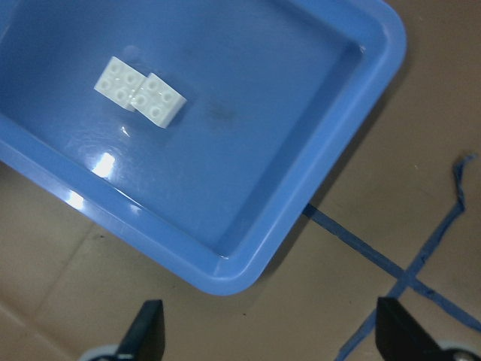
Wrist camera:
Query: Please work out how wide the block @ (119,82) is. Answer in centimetres.
Result: 3.2 cm
Query: How far back from the lens is the block @ (119,82), in centimetres?
Result: 29.2 cm
